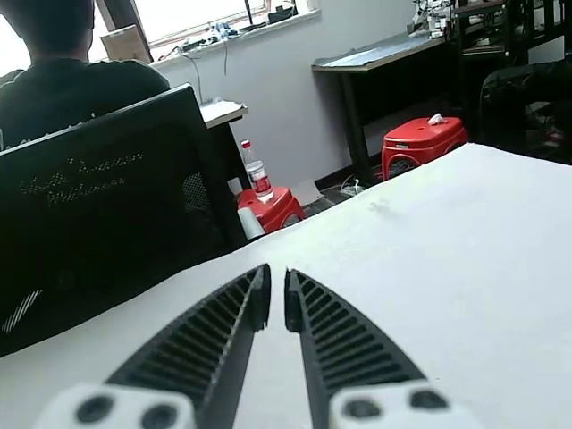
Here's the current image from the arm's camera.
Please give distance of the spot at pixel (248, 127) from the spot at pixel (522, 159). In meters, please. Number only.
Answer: 1.68
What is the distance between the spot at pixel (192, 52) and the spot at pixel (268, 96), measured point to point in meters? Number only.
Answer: 0.41
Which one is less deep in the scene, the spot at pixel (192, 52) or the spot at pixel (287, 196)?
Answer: spot at pixel (287, 196)
